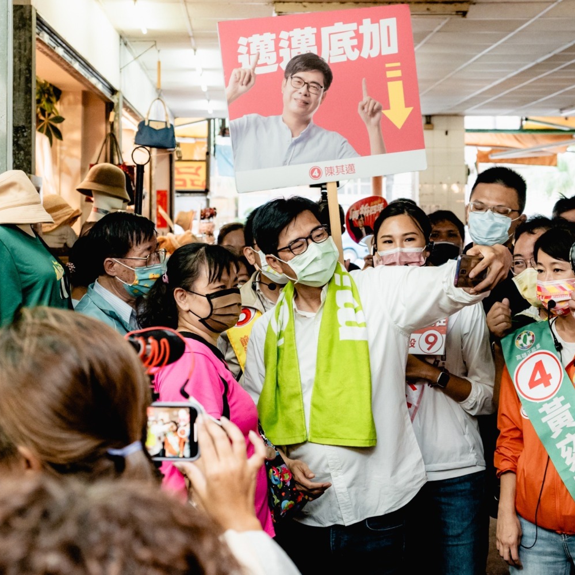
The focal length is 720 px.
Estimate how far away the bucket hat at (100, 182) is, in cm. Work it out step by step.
Opposite edges: (76, 188), (129, 196)
Actual span ≈ 38.7 cm
Span in pixels = sqrt((129 - 76)^2 + (196 - 188)^2) = 54 px
Depth = focal length * actual span / span in pixels = 720 * 38.7 / 54 = 516.0 cm
